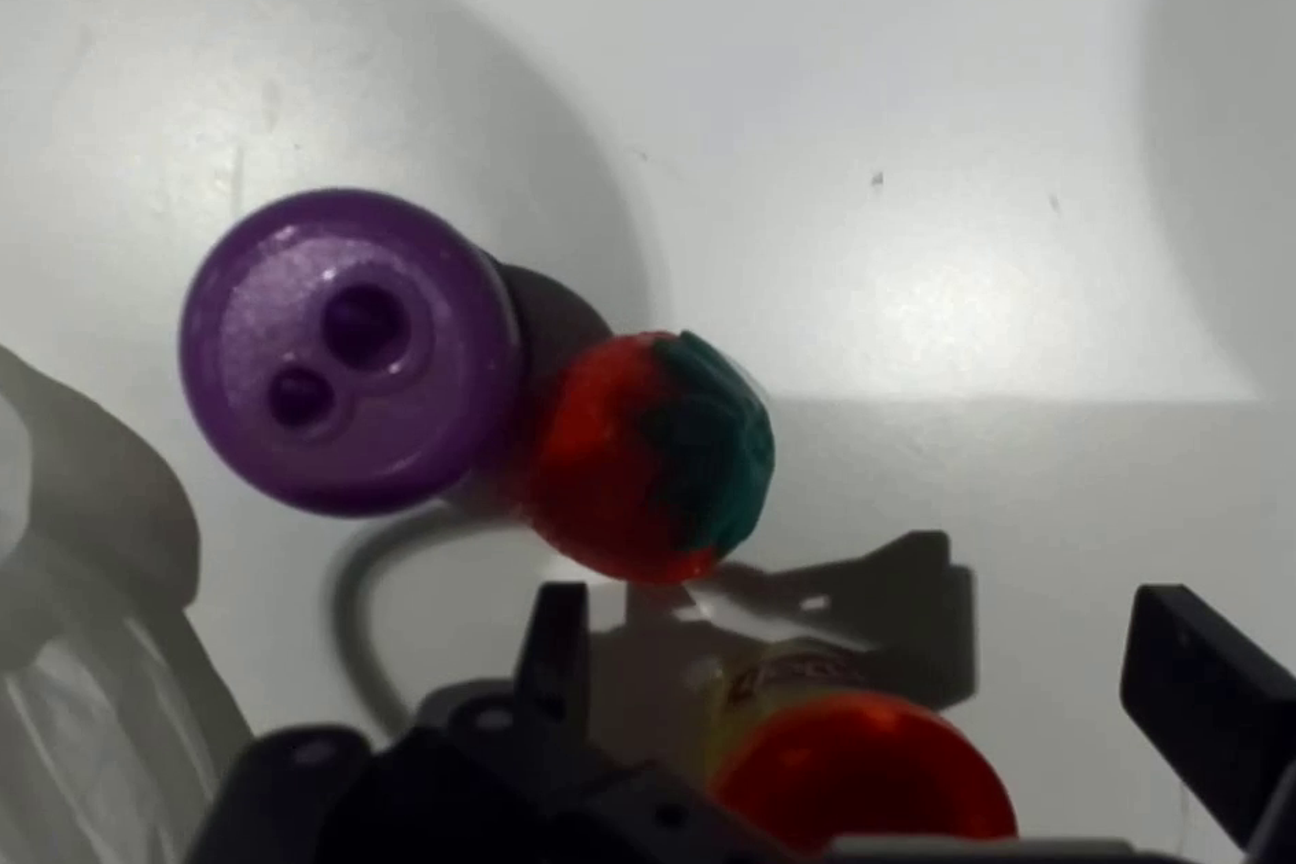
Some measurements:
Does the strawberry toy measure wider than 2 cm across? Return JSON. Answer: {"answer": true}
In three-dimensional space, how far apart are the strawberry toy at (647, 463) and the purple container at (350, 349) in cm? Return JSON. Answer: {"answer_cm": 5}
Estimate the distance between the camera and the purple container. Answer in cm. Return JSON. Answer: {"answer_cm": 13}
